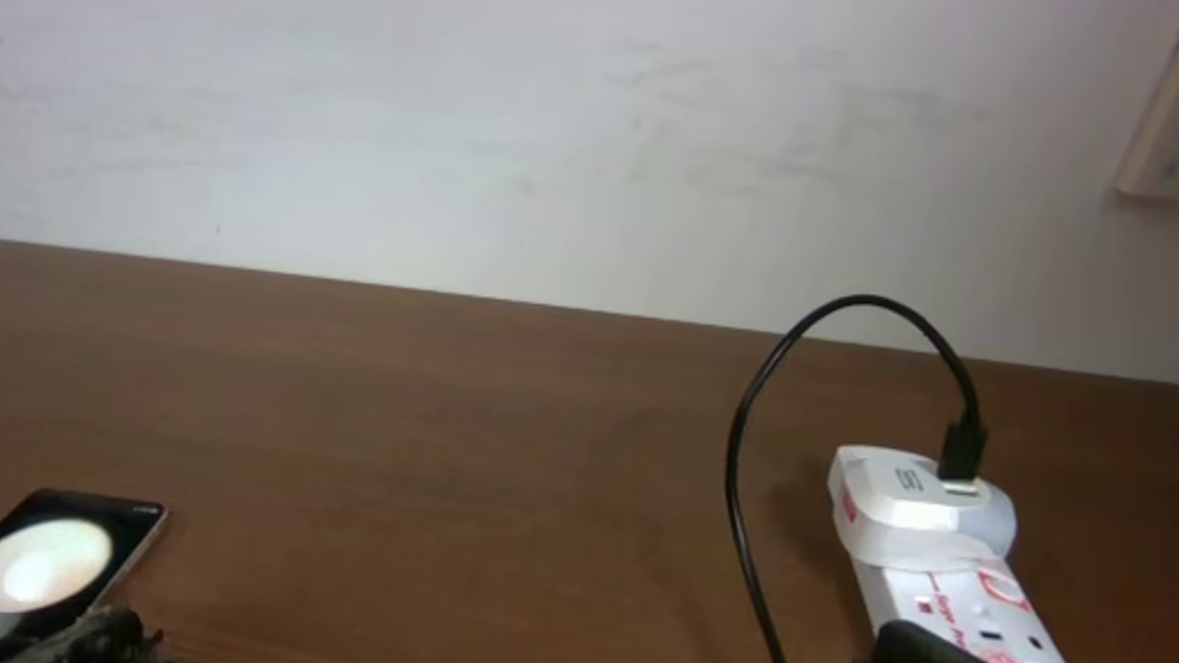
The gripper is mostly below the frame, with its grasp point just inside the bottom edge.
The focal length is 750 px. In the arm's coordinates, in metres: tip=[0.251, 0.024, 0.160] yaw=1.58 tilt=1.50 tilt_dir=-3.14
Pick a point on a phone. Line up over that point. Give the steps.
Phone: pixel (31, 576)
Where the gripper would land: below the image
Error right in the image ≈ -0.201 m
Error up in the image ≈ 0.174 m
Image right, in the arm's axes = (cos(yaw), sin(yaw)) = (cos(1.58), sin(1.58)) = (-0.009, 1.000)
Image up, in the arm's axes = (-sin(yaw), cos(yaw)) = (-1.000, -0.009)
Move = error right · image right + error up · image up = -0.201 · (-0.009, 1.000) + 0.174 · (-1.000, -0.009) = (-0.172, -0.203) m
New position = tip + move = (0.251, 0.024) + (-0.172, -0.203) = (0.079, -0.179) m
Distance to move = √((-0.172)² + (-0.203)²) = 0.266 m
Already lined up (within 0.02 m)? 0.266 ≥ 0.02, so no
